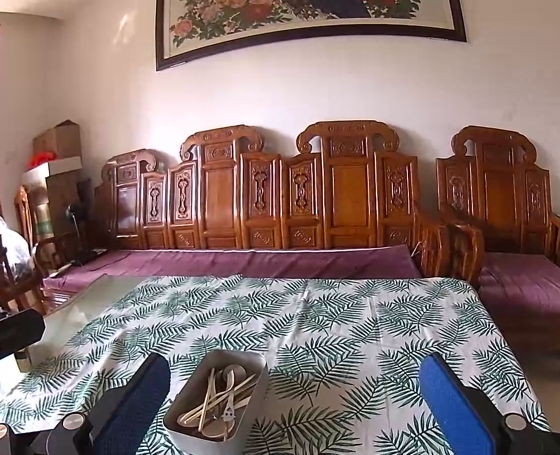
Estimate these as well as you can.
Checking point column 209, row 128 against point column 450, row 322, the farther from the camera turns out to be point column 209, row 128.
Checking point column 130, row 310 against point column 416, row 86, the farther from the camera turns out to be point column 416, row 86.
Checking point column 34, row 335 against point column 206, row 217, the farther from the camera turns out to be point column 206, row 217.
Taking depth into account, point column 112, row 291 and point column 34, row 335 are 990 mm apart.
